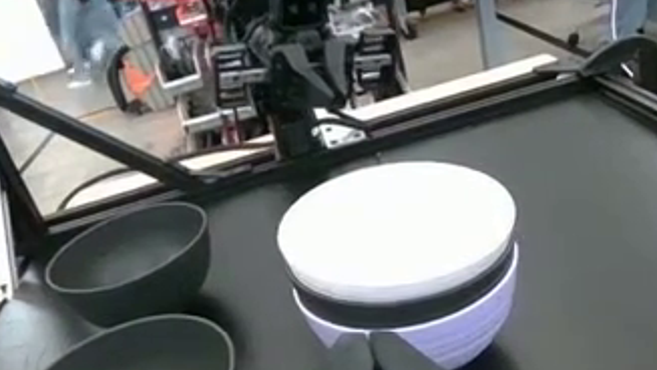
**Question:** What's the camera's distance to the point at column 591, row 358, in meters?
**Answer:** Maybe 0.412 meters.

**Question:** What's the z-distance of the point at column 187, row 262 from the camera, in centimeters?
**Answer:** 53.2 centimeters.

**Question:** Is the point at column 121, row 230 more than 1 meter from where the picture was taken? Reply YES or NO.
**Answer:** NO

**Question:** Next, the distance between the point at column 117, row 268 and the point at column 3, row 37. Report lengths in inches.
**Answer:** 203.6 inches or so.

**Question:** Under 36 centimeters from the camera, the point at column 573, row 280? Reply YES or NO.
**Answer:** NO

